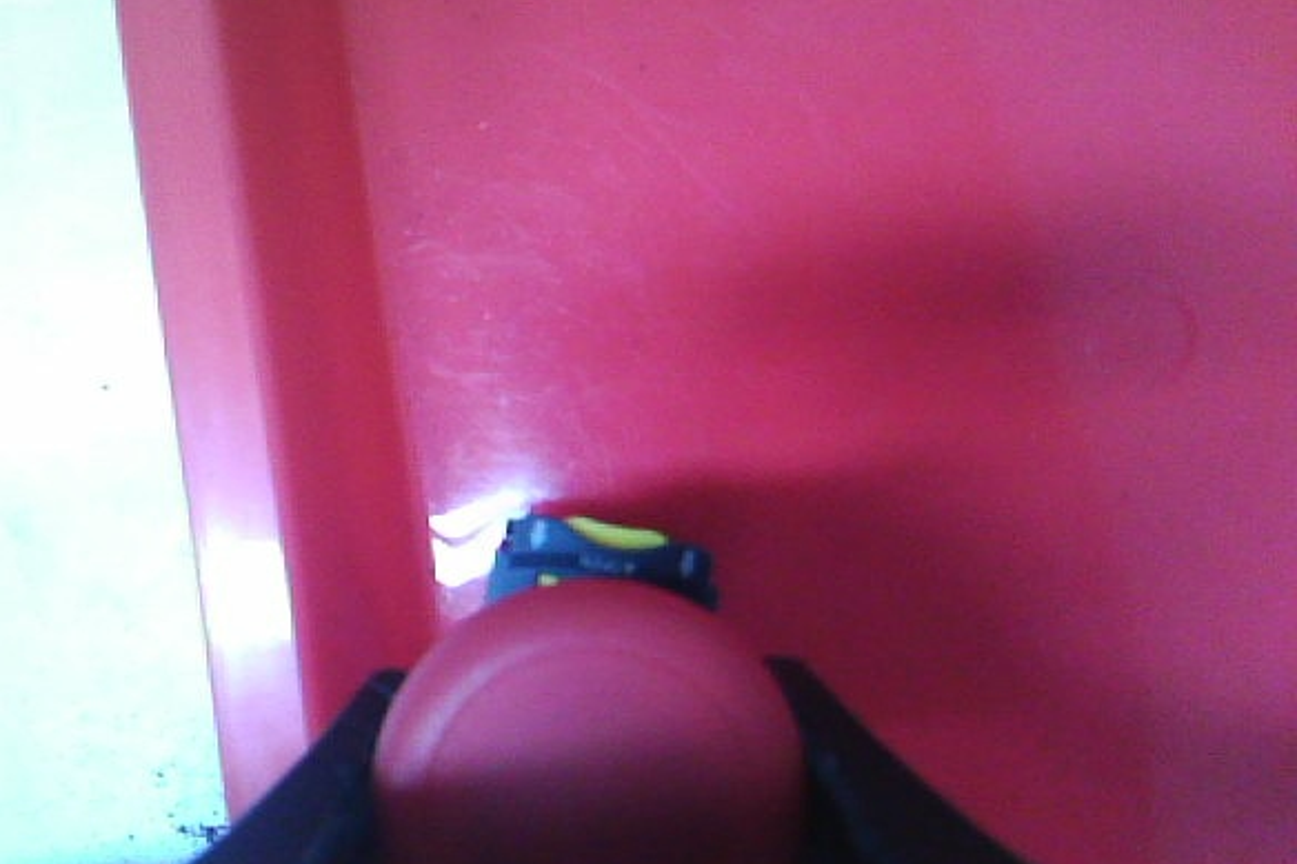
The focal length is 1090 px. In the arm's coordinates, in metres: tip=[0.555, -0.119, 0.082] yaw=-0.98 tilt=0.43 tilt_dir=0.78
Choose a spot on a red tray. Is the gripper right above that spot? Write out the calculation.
Red tray: at (869, 269)
Going straight down, the gripper lands at: (607, 754)
Error right in the picture ~ 0.039 m
Error up in the picture ~ 0.063 m
Picture right, in the arm's axes = (cos(yaw), sin(yaw)) = (cos(-0.98), sin(-0.98)) = (0.557, -0.830)
Picture up, in the arm's axes = (-sin(yaw), cos(yaw)) = (0.830, 0.557)
Move = error right * picture right + error up * picture up = 0.039 * (0.557, -0.830) + 0.063 * (0.830, 0.557) = (0.074, 0.003) m
Goal = tip + move = (0.555, -0.119) + (0.074, 0.003) = (0.629, -0.116) m
Distance to move = sqrt(0.074**2 + 0.003**2) = 0.074 m
Lined up (within 0.02 m)? 0.074 >= 0.02, so no
